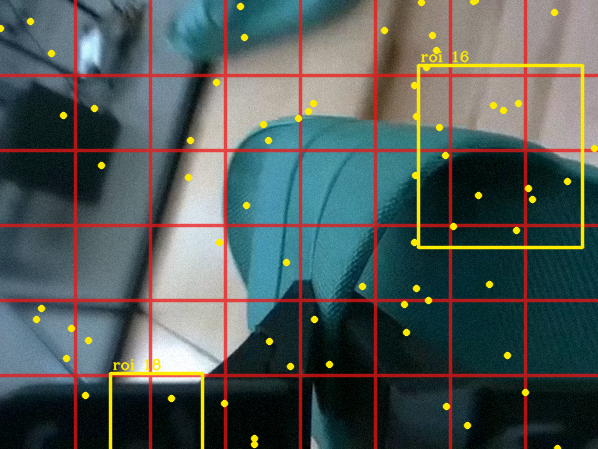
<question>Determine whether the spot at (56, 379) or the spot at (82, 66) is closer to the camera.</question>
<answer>From the camera's viewpoint, the closer of the spot at (56, 379) and the spot at (82, 66) is the spot at (56, 379).</answer>
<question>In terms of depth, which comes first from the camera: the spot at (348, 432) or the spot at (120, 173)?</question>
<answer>Looking at the spot at (348, 432) and the spot at (120, 173), the camera sits closer to the spot at (348, 432).</answer>
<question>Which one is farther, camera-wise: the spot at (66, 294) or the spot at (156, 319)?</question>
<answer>Of the spot at (66, 294) and the spot at (156, 319), the one with the larger depth is the spot at (66, 294).</answer>
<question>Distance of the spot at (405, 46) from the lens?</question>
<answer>Seen from the camera, the spot at (405, 46) lies at a depth of 0.39 m.</answer>
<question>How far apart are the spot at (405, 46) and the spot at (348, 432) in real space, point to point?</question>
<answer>distance from the spot at (405, 46) to the spot at (348, 432) is roughly 0.38 m</answer>
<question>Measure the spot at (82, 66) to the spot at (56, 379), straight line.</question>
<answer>The estimated distance from the spot at (56, 379) to the spot at (82, 66) is 2.29 m.</answer>
